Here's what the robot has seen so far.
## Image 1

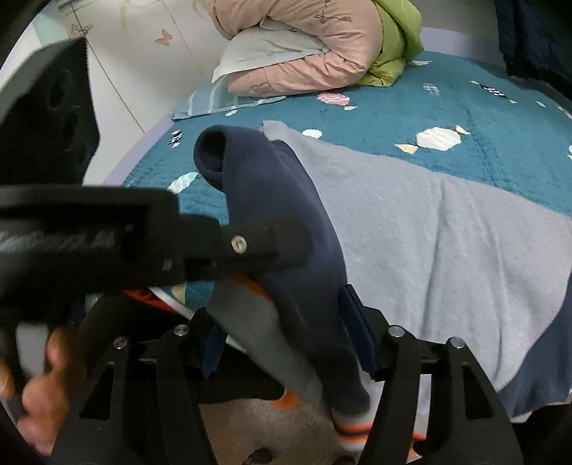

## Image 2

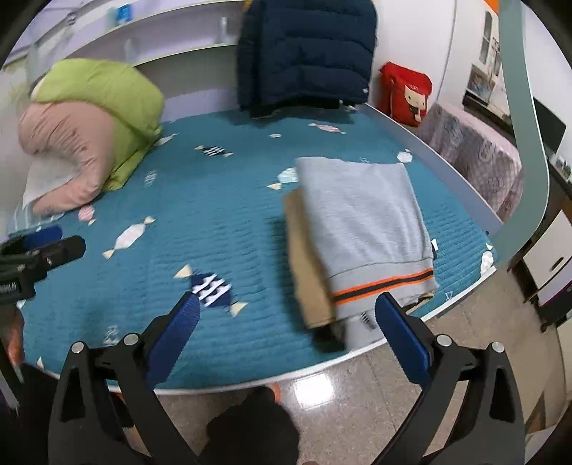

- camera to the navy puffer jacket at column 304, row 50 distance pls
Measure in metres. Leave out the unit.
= 0.658
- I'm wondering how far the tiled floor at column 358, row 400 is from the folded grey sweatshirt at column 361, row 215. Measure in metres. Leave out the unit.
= 0.718
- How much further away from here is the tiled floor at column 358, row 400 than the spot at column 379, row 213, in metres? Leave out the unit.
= 0.268
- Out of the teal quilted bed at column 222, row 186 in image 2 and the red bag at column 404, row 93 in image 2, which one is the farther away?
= red bag
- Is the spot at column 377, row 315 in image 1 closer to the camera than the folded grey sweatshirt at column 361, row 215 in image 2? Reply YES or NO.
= YES
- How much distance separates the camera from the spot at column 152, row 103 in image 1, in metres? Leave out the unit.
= 0.624
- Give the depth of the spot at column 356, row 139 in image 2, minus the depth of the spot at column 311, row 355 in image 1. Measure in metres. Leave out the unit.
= 0.774
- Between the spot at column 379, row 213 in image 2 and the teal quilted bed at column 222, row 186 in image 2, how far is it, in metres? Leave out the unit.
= 0.460
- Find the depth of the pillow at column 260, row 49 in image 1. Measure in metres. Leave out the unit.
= 0.462
